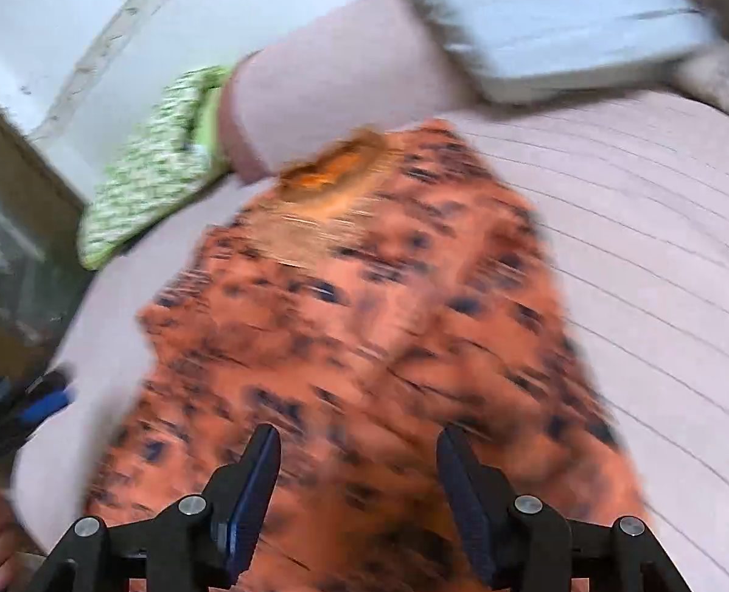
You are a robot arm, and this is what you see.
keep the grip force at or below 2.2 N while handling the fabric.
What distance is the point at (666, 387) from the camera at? Roughly 18.2 cm
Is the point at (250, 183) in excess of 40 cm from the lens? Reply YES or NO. YES
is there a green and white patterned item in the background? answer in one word yes
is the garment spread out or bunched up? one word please spread
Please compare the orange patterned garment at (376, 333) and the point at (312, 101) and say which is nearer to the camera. The orange patterned garment at (376, 333)
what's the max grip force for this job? the grip force should stay at or below 2.2 N.
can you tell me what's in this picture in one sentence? a slightly blurry view of an orange garment with dark markings laid out on a pale, lined padded surface, with a black two-fingered gripper in front and a green and white patterned item behind.
